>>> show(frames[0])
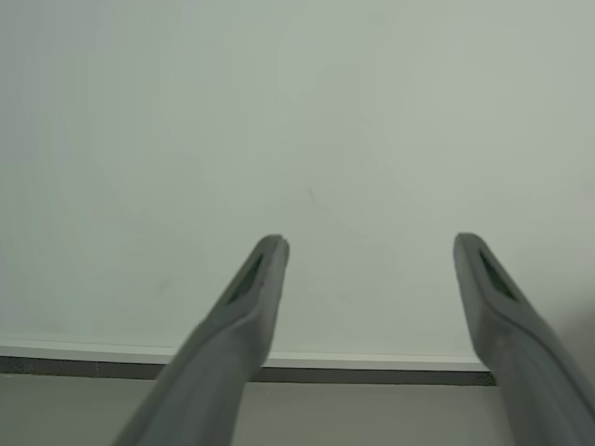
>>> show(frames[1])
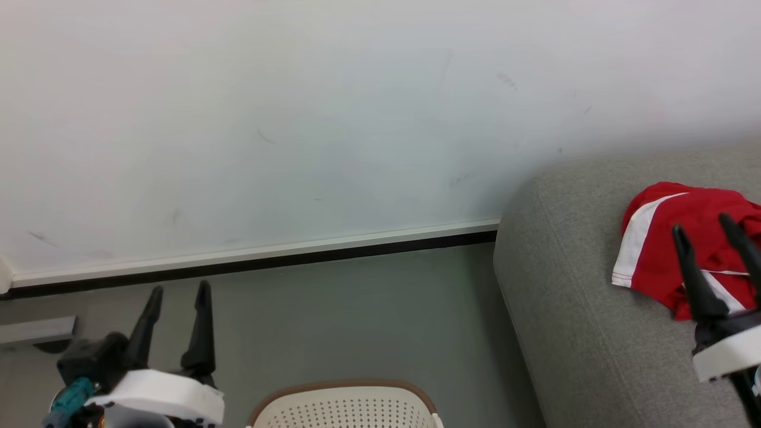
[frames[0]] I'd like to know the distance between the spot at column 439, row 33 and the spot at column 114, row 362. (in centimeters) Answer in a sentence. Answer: Measured in 3D, the distance from the spot at column 439, row 33 to the spot at column 114, row 362 is 71.0 centimeters.
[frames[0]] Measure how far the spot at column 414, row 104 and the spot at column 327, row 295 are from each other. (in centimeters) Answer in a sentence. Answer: The segment joining the spot at column 414, row 104 and the spot at column 327, row 295 has a length of 33.2 centimeters.
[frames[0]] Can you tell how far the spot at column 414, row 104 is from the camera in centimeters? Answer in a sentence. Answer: The spot at column 414, row 104 sits 52.0 centimeters from the camera.
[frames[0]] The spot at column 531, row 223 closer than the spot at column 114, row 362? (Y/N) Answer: Y
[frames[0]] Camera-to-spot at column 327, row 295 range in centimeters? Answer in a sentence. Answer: The spot at column 327, row 295 lies at roughly 67.2 centimeters from the camera.
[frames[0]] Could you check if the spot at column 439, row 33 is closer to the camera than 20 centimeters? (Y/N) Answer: N
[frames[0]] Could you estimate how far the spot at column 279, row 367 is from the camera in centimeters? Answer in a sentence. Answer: The distance from the camera to the spot at column 279, row 367 is 74.4 centimeters.
